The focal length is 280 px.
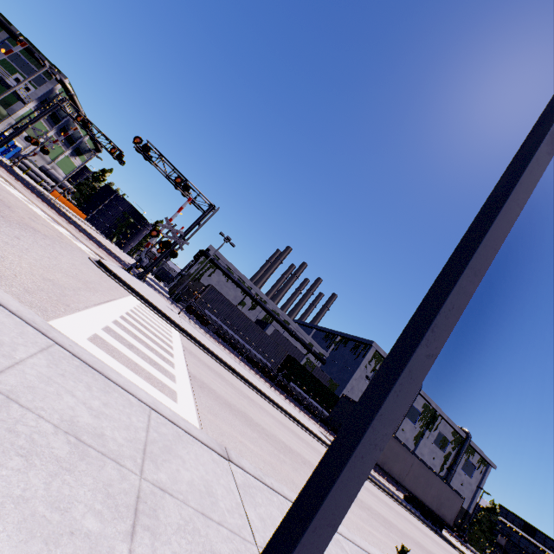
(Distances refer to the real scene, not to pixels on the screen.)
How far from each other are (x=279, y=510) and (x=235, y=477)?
2.37 ft

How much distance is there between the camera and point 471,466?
5603 cm

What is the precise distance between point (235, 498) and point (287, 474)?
3.91m

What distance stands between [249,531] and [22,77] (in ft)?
203

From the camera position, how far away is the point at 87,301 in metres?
6.49

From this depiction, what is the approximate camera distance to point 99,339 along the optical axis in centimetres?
486

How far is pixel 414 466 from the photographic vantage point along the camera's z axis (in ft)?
79.3

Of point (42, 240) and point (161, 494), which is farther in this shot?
point (42, 240)

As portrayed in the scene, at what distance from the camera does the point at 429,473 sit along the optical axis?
81.1ft

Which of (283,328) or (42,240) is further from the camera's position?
(283,328)

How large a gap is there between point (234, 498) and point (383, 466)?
1024 inches

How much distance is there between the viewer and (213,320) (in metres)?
30.1

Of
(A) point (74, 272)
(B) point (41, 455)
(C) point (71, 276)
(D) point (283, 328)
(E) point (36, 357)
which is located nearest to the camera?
(B) point (41, 455)

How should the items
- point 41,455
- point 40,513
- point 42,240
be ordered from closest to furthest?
point 40,513, point 41,455, point 42,240

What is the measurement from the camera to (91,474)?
178 centimetres

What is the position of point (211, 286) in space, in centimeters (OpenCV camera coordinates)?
(-714, 109, 3028)

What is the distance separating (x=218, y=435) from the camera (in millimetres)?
5035

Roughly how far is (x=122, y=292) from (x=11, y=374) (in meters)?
10.9

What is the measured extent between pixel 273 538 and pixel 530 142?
340 cm

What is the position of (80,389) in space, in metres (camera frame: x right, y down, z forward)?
(-1.80, 1.03, 2.55)

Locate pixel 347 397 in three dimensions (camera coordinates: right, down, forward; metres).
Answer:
(6.18, 10.57, 24.25)

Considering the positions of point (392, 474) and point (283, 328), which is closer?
point (392, 474)

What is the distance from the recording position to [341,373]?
48.6 metres
